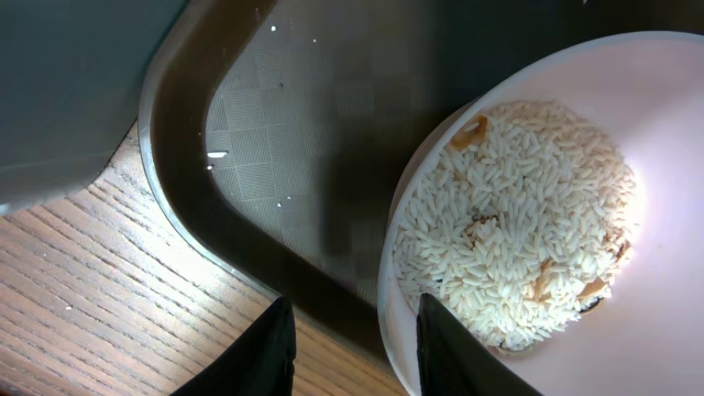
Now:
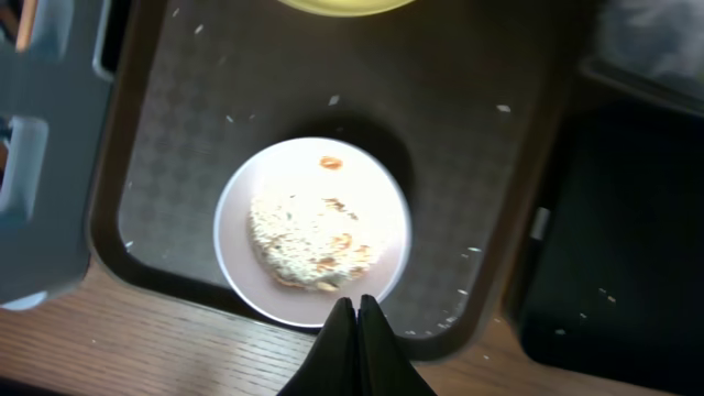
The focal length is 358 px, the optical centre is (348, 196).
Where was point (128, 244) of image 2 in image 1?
[214, 155]
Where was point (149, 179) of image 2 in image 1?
[317, 38]
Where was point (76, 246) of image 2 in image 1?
[108, 120]
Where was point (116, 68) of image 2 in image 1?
out of view
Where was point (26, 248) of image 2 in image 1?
out of view
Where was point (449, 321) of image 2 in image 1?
out of view
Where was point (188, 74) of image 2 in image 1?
out of view
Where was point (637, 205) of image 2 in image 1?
out of view
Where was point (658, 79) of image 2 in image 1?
out of view
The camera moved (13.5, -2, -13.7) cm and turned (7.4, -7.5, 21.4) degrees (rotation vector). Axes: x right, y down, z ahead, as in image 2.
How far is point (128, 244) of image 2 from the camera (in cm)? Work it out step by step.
Same point in image 1: (214, 155)
Lens distortion: small
With the camera's turn undone = (214, 155) rotated by (-7.4, 7.5, -21.4) degrees = (267, 242)
Shift in x = 267 - 128 = 139 px
Pixels from centre = 267 - 348 = -81 px
Depth = (focal length * move right - pixels from centre * move ahead) / shift = (358 * 13.5 - (-81) * (-13.7)) / 139 = (4833 - 1109.7) / 139 = 3723.3 / 139 = 26.8 cm
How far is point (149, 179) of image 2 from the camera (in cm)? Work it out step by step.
Same point in image 1: (317, 38)
Lens distortion: small
With the camera's turn undone = (317, 38) rotated by (-7.4, 7.5, -21.4) degrees = (319, 103)
Shift in x = 319 - 149 = 170 px
Pixels from centre = 319 - 348 = -29 px
Depth = (focal length * move right - pixels from centre * move ahead) / shift = (358 * 13.5 - (-29) * (-13.7)) / 170 = (4833 - 397.3) / 170 = 4435.7 / 170 = 26.1 cm
